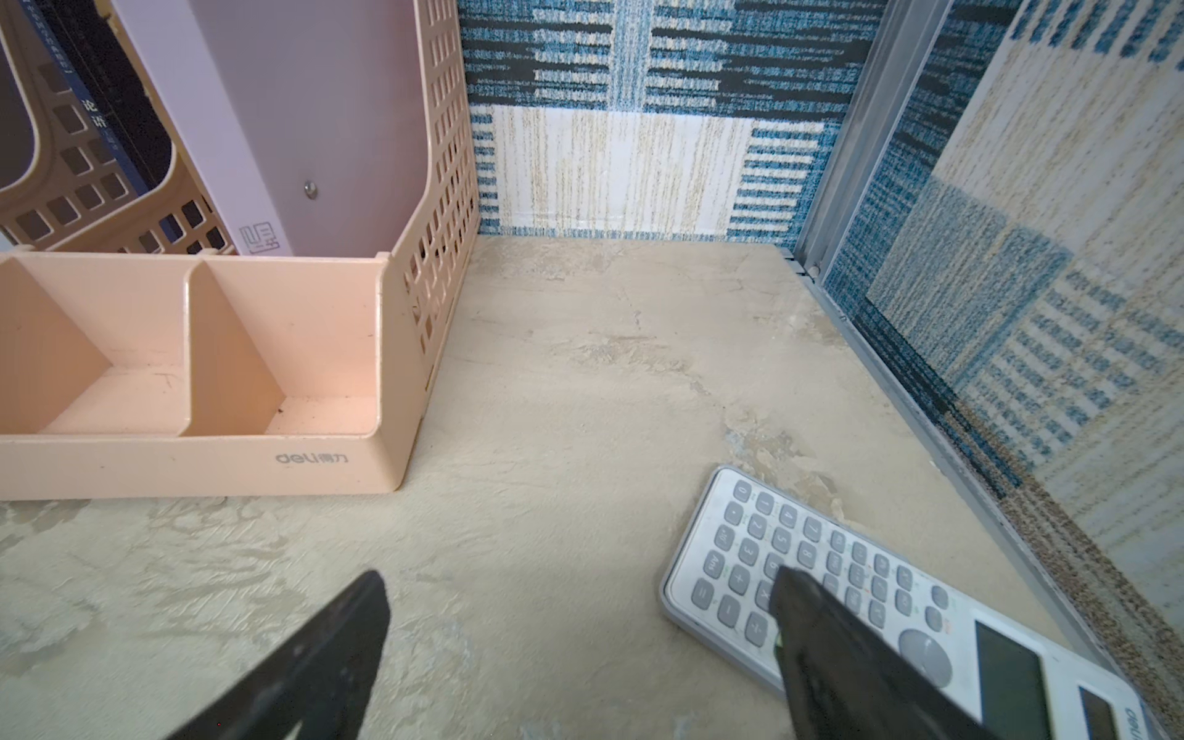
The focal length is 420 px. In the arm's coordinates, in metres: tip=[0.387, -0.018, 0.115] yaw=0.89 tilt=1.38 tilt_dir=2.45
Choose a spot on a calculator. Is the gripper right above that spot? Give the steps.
Calculator: at (826, 565)
Spot straight below the gripper: (569, 739)
Gap right in the image: about 0.115 m
Gap up in the image: about 0.056 m
Image right, in the arm's axes = (cos(yaw), sin(yaw)) = (cos(0.89), sin(0.89)) = (0.629, 0.777)
Image up, in the arm's axes = (-sin(yaw), cos(yaw)) = (-0.777, 0.629)
Move = gap right * image right + gap up * image up = 0.115 * (0.629, 0.777) + 0.056 * (-0.777, 0.629) = (0.029, 0.125) m
Goal = tip + move = (0.387, -0.018) + (0.029, 0.125) = (0.416, 0.107) m
Distance to move = sqrt(0.029^2 + 0.125^2) = 0.128 m
Lined up (within 0.02 m)? 0.128 >= 0.02, so no
